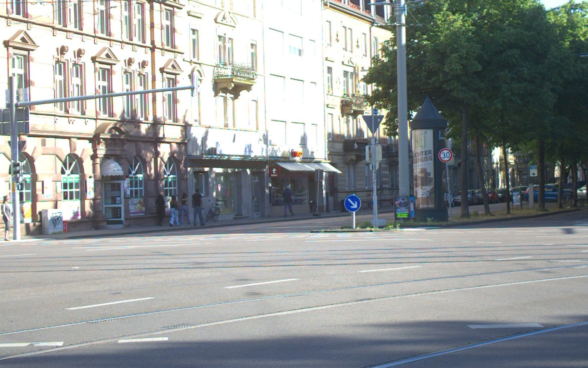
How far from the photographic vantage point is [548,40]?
188ft

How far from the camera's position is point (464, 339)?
11203 millimetres

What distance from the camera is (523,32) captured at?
55.3 meters

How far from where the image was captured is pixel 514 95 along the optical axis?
5609 cm

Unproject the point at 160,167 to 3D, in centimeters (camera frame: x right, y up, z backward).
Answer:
(-675, 83, -6199)

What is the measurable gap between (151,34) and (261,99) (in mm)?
13321

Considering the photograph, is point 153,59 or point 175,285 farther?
point 153,59

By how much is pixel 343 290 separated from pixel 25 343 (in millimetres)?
5766

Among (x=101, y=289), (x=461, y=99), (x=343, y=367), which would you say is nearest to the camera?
(x=343, y=367)

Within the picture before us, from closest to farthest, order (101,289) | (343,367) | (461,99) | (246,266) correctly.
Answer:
(343,367)
(101,289)
(246,266)
(461,99)

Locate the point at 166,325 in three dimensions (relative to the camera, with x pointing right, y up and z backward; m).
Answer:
(-1.35, -1.49, -12.93)

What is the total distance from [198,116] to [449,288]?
50197 mm

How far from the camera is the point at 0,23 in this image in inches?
1932

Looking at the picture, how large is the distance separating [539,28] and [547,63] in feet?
5.57

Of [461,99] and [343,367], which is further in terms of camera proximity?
[461,99]

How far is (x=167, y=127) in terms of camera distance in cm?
6256

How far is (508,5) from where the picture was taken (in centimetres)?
5597

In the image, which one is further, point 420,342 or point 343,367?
point 420,342

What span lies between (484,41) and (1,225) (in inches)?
942

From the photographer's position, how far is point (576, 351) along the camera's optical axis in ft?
33.9

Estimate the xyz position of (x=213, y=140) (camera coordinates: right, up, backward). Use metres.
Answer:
(-4.43, 2.37, -66.96)

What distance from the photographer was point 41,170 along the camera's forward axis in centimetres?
5217

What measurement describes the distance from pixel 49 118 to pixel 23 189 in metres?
3.39
